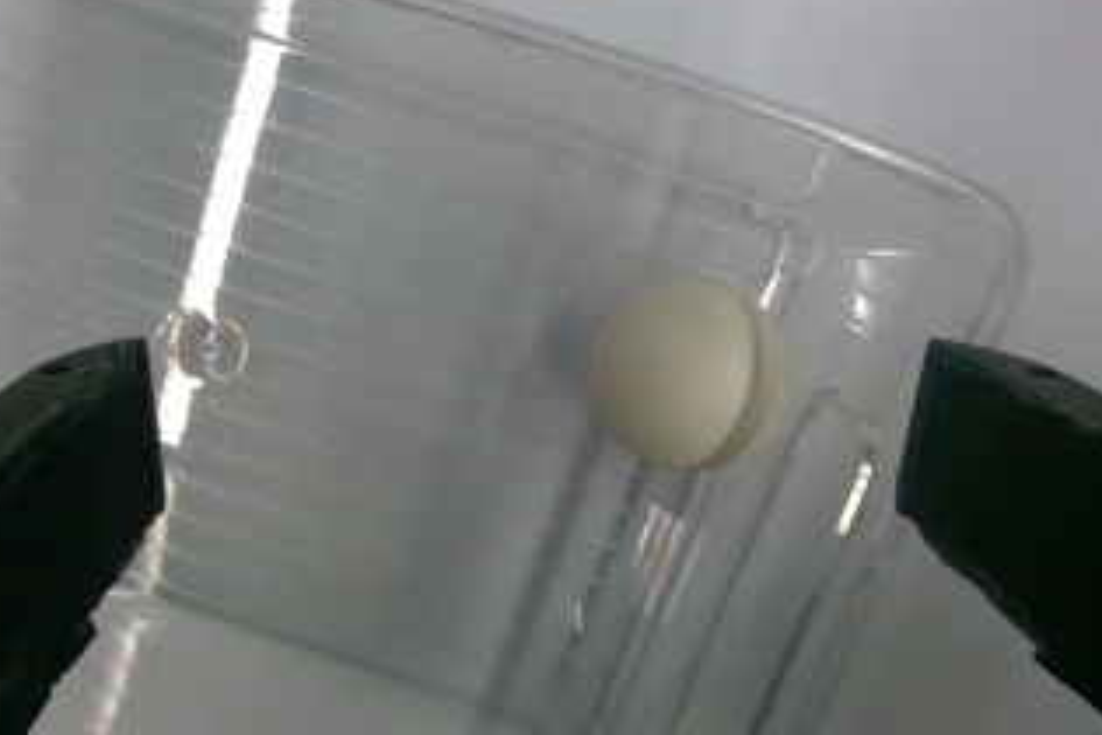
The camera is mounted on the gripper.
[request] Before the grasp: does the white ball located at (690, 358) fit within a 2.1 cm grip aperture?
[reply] no
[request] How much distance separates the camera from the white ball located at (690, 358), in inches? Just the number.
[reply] 5.7
